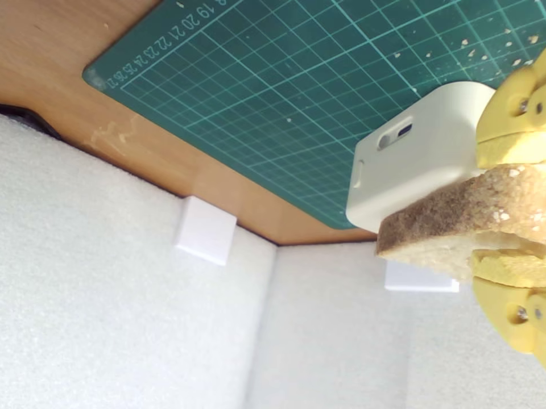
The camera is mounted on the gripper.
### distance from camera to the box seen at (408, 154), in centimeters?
Looks like 25.1 cm.

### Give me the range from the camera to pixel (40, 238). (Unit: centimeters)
Looks like 38.5 cm.

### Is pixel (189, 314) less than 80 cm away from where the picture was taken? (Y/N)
Y

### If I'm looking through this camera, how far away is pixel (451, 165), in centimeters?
About 22.2 cm from the camera.

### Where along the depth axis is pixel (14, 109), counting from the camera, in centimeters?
Somewhere near 37.1 cm.

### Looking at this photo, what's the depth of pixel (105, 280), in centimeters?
Somewhere near 41.9 cm.

